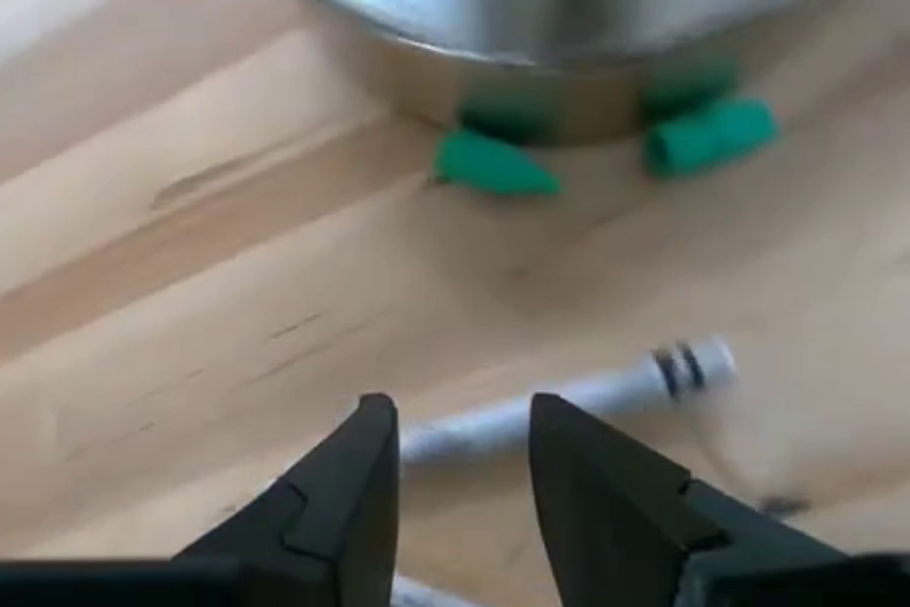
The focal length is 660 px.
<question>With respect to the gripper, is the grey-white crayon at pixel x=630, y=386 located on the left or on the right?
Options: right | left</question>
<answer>right</answer>
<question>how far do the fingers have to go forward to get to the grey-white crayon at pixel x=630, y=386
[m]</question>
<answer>0.015 m</answer>
